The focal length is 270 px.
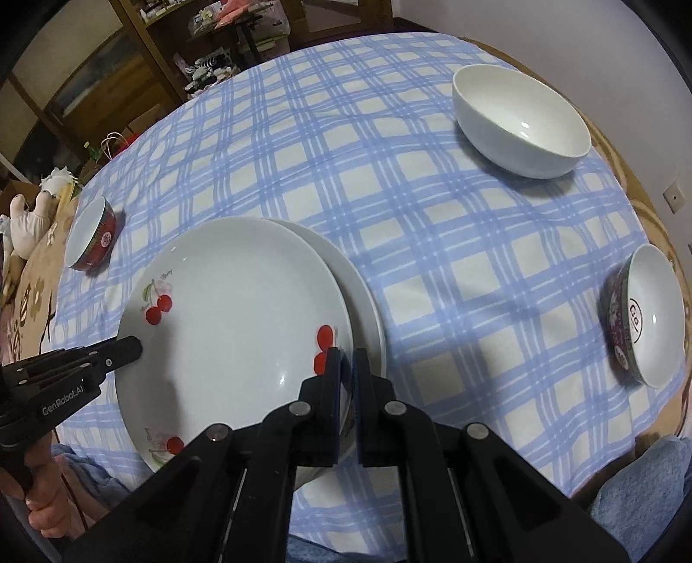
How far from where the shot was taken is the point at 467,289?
0.551 feet

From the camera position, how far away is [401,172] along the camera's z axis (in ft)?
0.67

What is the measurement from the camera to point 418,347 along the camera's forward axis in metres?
0.17

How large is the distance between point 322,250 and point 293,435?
11.3 centimetres

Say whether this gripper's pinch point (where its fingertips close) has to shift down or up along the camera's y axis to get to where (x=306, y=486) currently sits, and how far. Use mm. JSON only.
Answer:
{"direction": "down", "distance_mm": 107}

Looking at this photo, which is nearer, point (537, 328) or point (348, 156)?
point (537, 328)

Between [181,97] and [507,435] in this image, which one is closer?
[507,435]

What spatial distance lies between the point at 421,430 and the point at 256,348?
12.5cm

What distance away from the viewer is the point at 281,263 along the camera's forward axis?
16.0 cm

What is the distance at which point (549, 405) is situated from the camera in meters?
0.14

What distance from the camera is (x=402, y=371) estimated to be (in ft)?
0.54

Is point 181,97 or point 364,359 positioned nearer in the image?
point 364,359

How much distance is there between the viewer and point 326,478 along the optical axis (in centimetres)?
15.2

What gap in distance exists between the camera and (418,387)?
0.16m

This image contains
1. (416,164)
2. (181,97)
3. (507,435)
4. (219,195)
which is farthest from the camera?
(181,97)

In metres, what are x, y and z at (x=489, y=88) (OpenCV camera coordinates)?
(0.146, -0.201, 0.184)

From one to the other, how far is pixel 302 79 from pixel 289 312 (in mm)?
342

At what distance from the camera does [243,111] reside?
0.29m

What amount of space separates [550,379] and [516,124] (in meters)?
0.24

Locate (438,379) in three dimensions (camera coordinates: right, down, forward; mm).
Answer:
(61, 60, 159)

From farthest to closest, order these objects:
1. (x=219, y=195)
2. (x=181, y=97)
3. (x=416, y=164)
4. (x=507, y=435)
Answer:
1. (x=181, y=97)
2. (x=219, y=195)
3. (x=416, y=164)
4. (x=507, y=435)

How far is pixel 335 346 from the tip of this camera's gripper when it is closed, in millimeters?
10

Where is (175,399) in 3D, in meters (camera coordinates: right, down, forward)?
(-0.130, 0.086, 0.160)

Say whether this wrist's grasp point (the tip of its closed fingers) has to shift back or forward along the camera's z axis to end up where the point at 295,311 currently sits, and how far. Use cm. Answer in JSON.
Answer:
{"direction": "forward", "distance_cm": 2.9}

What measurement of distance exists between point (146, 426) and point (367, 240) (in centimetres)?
22.2

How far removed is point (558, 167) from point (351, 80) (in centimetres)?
26.9

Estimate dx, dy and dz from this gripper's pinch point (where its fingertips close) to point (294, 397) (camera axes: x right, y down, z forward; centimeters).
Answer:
(-3.1, 2.9, 1.9)
